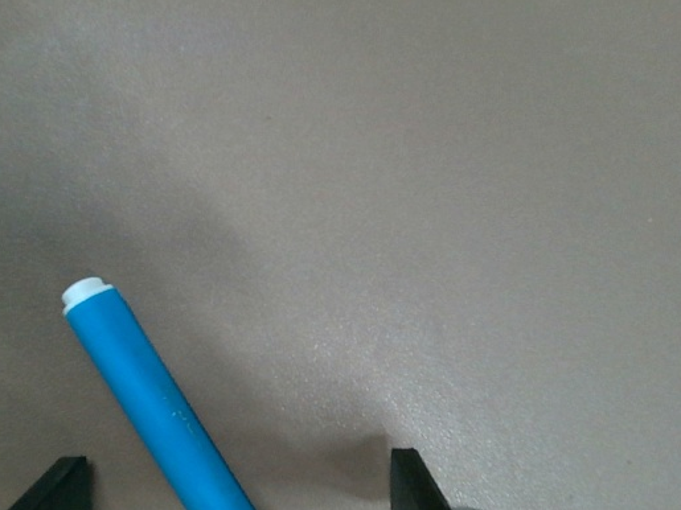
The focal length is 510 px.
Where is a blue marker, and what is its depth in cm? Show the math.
Location: (167, 426)
Endpoints: (154, 456), (202, 427)
Size in pixels = √((202 − 154)² + (456 − 427)²) = 56 px
True size ≈ 1.4 cm
Distance from the camera = focal length × true size / size in pixels = 510 × 1.4 / 56 = 12.8 cm
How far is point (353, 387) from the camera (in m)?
0.15
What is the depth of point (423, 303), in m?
0.15
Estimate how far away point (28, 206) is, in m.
0.14
